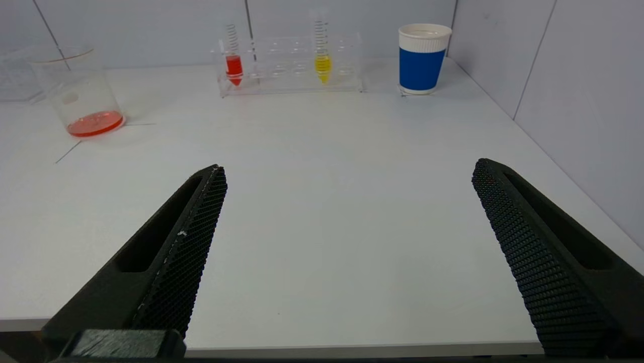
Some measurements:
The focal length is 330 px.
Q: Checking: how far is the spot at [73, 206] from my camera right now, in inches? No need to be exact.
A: 13in.
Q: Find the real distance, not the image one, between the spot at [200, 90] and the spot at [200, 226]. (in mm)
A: 534mm.
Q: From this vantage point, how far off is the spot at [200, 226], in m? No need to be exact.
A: 0.10m.
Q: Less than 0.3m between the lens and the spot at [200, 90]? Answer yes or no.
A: No.
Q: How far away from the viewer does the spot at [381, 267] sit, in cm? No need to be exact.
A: 26cm.
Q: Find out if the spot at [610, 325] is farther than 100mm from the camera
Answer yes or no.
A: No.
